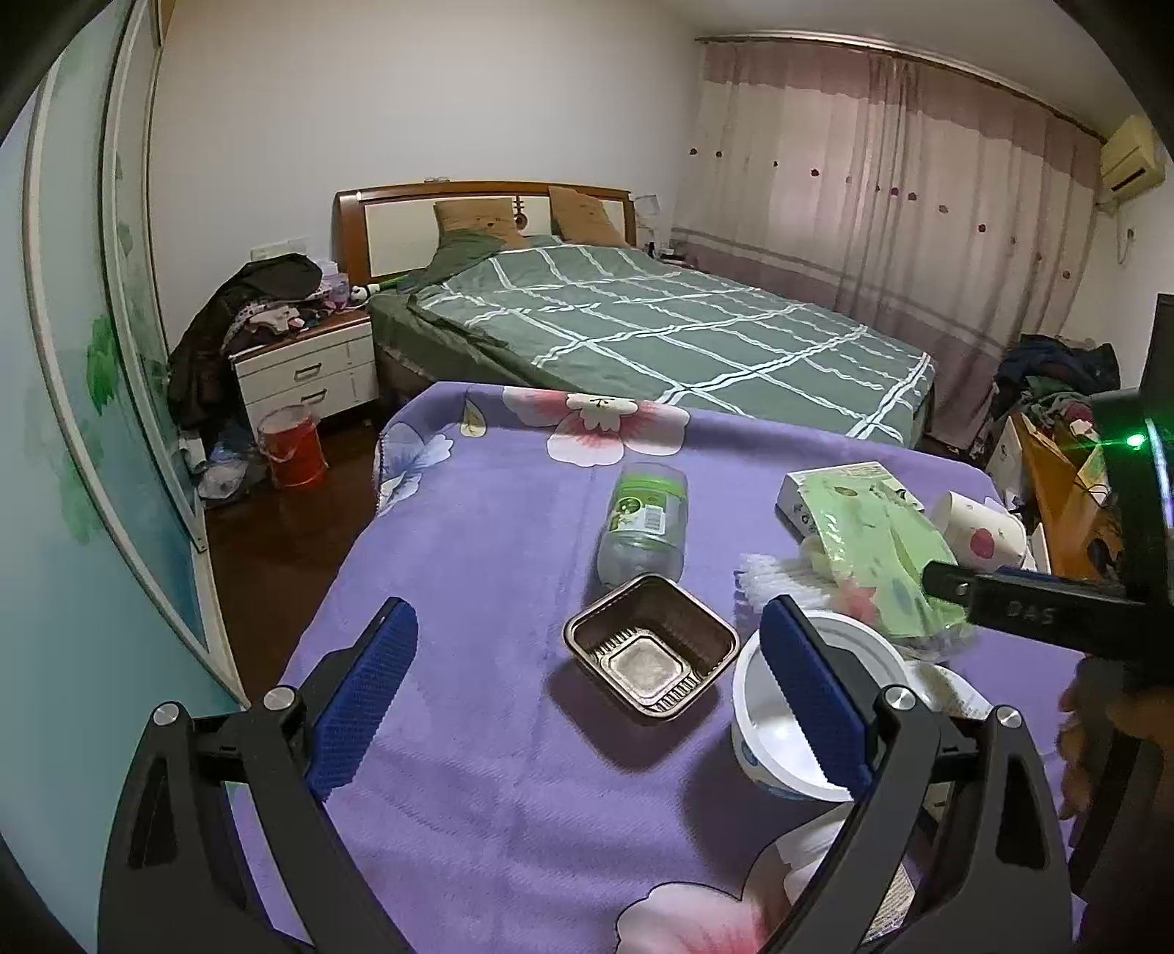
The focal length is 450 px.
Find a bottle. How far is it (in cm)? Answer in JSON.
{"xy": [642, 538], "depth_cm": 24.0}
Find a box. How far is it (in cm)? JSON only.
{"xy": [789, 505], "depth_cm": 33.0}
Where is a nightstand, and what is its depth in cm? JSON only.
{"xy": [323, 369], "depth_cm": 151.5}
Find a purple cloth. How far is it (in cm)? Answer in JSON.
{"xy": [507, 809], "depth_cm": 15.5}
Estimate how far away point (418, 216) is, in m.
1.769
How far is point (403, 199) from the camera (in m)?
1.695
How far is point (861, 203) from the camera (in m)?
2.087
